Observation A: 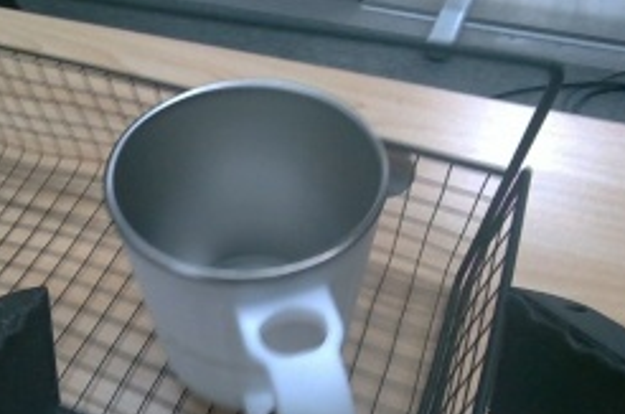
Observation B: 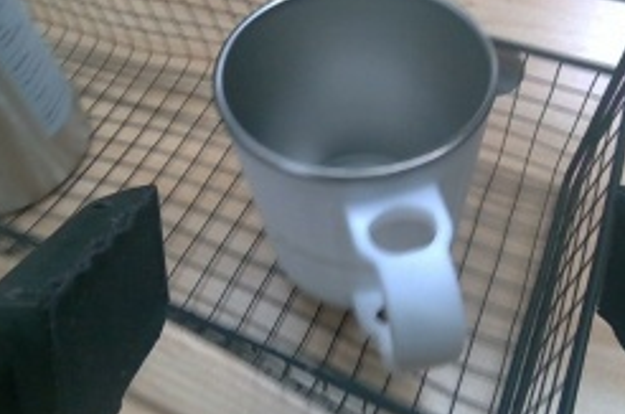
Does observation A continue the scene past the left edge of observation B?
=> no
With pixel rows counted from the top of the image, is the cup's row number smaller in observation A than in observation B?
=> no
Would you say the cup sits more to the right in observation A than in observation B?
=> no
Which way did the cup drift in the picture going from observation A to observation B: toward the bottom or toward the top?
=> toward the top
